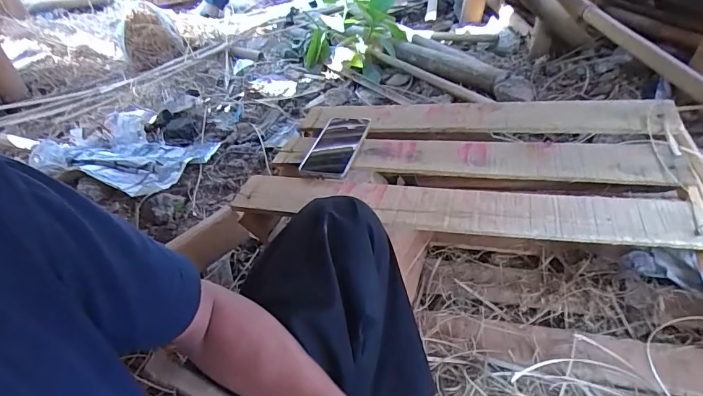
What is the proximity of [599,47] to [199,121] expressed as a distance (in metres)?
1.329

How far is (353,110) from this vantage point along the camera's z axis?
79.7 centimetres

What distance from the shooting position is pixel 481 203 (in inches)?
22.06

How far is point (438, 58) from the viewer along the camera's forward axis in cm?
145.9

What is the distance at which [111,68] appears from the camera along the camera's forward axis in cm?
167.1

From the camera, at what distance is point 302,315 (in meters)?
0.421

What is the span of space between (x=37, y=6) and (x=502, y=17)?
7.378ft

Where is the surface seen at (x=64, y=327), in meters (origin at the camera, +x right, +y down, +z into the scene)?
(-0.154, 0.069, 0.228)

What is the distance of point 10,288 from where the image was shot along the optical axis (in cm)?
20.1

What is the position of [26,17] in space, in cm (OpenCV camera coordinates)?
(-143.1, -79.8, 187.6)

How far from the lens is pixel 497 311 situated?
75.1 centimetres

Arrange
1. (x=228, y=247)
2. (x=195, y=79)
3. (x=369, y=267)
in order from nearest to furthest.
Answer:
(x=369, y=267)
(x=228, y=247)
(x=195, y=79)

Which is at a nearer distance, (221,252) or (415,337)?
(415,337)

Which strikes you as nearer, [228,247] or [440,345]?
[440,345]

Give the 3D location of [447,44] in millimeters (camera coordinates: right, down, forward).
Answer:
(356, -566, 1574)

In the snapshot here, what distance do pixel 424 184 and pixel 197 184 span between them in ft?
2.429

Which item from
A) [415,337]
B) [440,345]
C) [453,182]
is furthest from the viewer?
[440,345]

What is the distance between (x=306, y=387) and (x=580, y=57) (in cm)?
140.8

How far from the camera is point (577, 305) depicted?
0.734 m

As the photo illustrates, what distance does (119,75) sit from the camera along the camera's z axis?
1.647 metres

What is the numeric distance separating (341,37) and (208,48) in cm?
56.3

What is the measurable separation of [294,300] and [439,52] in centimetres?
130.6

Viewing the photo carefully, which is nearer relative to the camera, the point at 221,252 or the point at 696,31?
the point at 221,252
